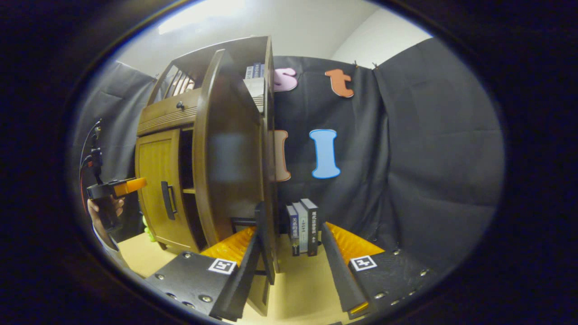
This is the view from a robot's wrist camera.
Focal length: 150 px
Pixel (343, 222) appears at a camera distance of 0.821 metres.
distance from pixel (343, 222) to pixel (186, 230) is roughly 0.858 metres
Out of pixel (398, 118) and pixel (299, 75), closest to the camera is pixel (398, 118).
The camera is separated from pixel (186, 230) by 0.349 metres.
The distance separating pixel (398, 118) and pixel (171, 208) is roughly 1.180 metres.
